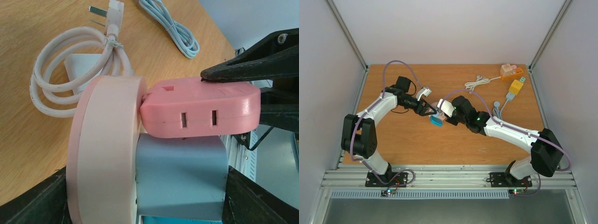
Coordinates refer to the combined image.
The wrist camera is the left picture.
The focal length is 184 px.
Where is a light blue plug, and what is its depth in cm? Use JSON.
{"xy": [180, 175], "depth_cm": 8.3}
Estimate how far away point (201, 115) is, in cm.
7.9
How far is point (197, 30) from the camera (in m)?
0.518
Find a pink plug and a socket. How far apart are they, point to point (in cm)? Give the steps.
Pink plug: pixel (201, 109), depth ≈ 7.8 cm
Socket: pixel (105, 149), depth ≈ 7.6 cm
Difference across the image ≈ 4.4 cm
Depth difference = 7.8 - 7.6 = 0.2 cm
Distance = √(difference across the image² + depth difference²) = √(4.4² + 0.2²) = 4.4 cm
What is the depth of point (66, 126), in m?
0.226
